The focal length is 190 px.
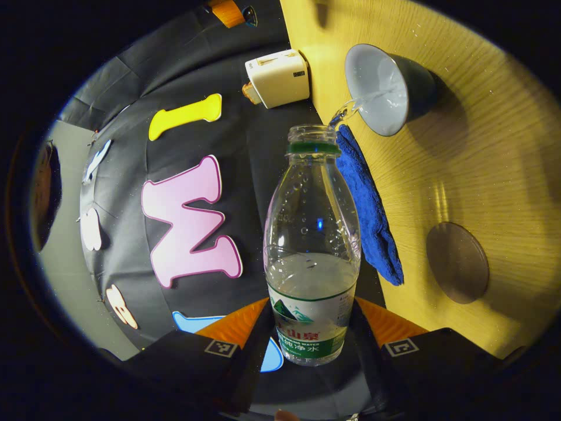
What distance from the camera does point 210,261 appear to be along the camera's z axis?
1.416 feet

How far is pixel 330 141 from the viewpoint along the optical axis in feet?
0.318

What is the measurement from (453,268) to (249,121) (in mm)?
571

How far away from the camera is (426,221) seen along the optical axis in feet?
0.516

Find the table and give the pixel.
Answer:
[487, 175]

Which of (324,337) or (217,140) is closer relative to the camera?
(324,337)

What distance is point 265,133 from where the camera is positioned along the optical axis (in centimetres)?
46.7

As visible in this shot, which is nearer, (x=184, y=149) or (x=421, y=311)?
(x=421, y=311)

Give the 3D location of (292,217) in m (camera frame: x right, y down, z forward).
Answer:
(0.006, 0.004, 0.096)

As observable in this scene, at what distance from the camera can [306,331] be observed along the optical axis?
0.321 ft

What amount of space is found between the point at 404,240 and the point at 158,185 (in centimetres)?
62.4

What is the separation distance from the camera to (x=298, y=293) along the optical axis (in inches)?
3.69

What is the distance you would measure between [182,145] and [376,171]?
0.532 meters

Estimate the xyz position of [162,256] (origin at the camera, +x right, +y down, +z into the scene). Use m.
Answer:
(-0.349, 0.145, 0.453)

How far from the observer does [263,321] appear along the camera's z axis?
112 mm

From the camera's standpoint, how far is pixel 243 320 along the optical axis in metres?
0.106

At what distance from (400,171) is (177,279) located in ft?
1.885

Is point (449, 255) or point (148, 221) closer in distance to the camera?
point (449, 255)
